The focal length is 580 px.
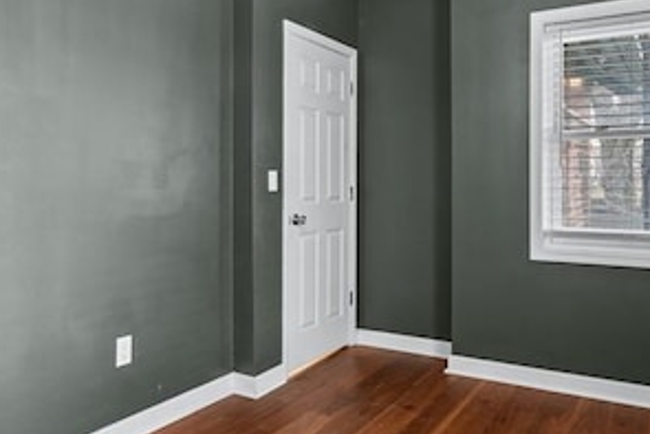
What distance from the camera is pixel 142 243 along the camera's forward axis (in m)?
2.72

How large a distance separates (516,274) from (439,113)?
48.0 inches

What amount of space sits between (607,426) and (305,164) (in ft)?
6.92

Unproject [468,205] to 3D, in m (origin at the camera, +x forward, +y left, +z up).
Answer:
(3.52, -0.86, 0.08)

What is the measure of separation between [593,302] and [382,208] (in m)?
1.54

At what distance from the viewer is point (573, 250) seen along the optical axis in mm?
3207

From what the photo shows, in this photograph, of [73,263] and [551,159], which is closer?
[73,263]

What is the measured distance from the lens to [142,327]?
2731 mm

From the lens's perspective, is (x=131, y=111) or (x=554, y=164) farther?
(x=554, y=164)

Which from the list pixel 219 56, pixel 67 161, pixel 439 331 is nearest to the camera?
pixel 67 161

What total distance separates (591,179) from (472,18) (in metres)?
1.18

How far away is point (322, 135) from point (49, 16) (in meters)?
1.87

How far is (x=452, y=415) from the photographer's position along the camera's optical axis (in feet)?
9.67

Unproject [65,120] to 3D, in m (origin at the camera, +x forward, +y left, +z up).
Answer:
(2.35, 1.06, 0.40)

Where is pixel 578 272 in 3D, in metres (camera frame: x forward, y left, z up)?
(3.20, -1.38, -0.29)

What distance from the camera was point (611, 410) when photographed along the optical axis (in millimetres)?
2995

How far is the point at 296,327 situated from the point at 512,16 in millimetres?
2234

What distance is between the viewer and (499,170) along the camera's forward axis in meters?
3.41

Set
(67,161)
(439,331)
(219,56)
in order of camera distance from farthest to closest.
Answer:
1. (439,331)
2. (219,56)
3. (67,161)

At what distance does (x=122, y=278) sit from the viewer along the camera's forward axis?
2.63 metres

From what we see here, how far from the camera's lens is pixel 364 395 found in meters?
3.22

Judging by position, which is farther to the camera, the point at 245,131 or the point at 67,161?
the point at 245,131

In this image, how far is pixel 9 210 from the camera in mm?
2159
